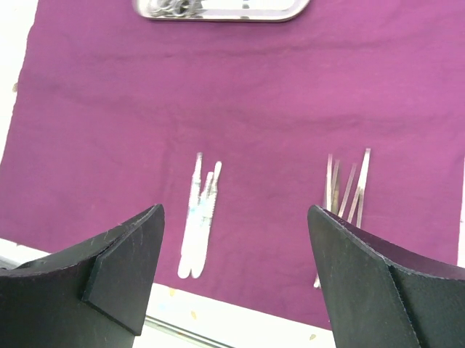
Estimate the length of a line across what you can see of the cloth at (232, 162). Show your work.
Actual size: about 33.2 cm
Endpoints: (232, 23), (232, 303)
Size in the image = 303 - 23 = 280 px
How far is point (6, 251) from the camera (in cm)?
41.5
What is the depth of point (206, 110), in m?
0.347
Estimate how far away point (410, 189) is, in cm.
27.2
